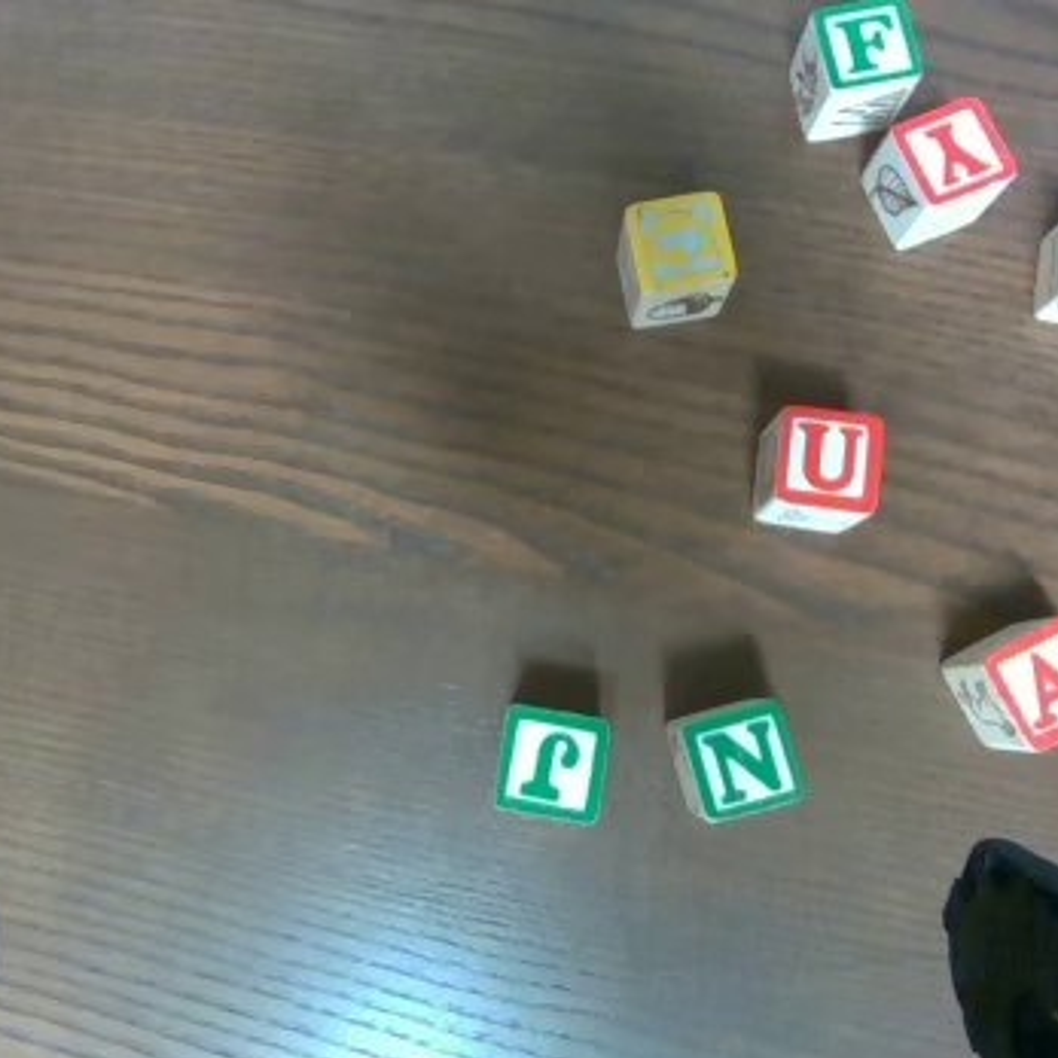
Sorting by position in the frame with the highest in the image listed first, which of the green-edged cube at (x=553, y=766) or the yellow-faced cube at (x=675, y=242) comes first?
the yellow-faced cube
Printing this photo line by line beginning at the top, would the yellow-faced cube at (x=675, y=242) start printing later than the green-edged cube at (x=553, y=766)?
no
